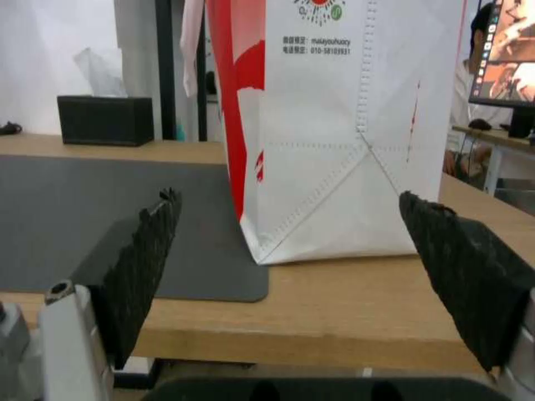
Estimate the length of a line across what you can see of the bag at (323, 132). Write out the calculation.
Actual span ≈ 21.1 cm
Edge pixels: (225, 132), (447, 132)
Apparent span = 447 - 225 = 222 px
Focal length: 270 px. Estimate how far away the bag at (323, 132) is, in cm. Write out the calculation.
Depth = focal length · actual span / apparent span = 270 · 21.1 / 222 = 25.7 cm
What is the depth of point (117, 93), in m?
0.74
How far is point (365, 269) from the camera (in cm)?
25.8
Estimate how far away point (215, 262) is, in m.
0.26
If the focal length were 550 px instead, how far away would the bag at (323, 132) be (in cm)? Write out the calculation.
Depth = focal length · actual span / apparent span = 550 · 21.1 / 222 = 52.3 cm
